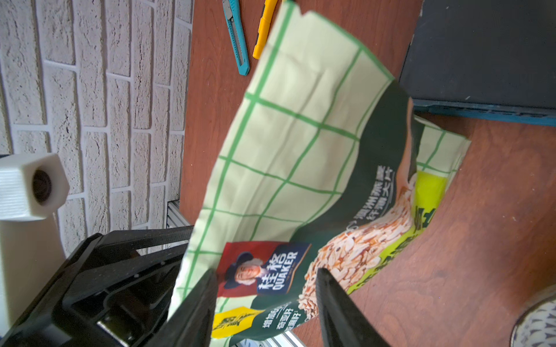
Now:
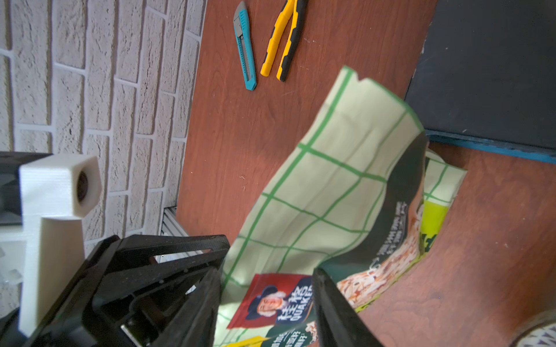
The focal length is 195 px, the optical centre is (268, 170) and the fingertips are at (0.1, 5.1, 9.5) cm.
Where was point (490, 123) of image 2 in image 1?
[496, 87]
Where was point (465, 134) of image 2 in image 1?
[469, 101]
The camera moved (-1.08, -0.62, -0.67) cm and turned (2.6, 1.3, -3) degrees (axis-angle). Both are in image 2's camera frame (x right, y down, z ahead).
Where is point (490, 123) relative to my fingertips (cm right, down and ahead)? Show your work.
Same point in image 1: (496, 87)
Lens distortion: small, but non-square pixels can throw off triangulation
Depth by eye ≈ 14.7 cm
Right of the camera ≈ 16.8 cm
Down from the camera ≈ -3.3 cm
From the fingertips = (right, down, depth) − fingertips = (16.8, -3.3, 14.7) − (0.1, 5.1, 9.5) = (16.7, -8.4, 5.2) cm
Between the fingers? no
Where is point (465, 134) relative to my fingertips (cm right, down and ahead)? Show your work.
Same point in image 1: (469, 101)
Lens distortion: small, but non-square pixels can throw off triangulation
Depth by eye ≈ 15.5 cm
Right of the camera ≈ 15.8 cm
Down from the camera ≈ -2.7 cm
From the fingertips = (right, down, depth) − fingertips = (15.8, -2.7, 15.5) − (0.1, 5.1, 9.5) = (15.7, -7.8, 6.0) cm
Between the fingers? no
